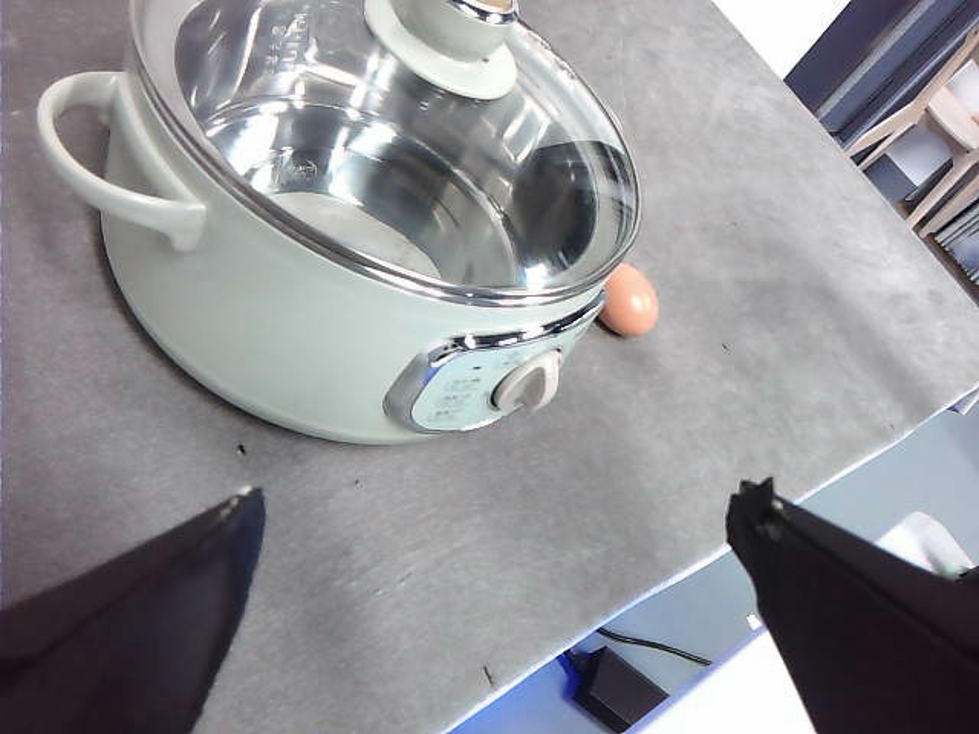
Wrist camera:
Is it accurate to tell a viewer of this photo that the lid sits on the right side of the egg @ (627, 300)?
No.

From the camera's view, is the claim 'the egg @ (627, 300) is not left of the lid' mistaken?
No.

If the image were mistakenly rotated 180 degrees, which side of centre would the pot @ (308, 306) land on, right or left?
Right.

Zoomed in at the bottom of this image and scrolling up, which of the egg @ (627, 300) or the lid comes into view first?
The egg.

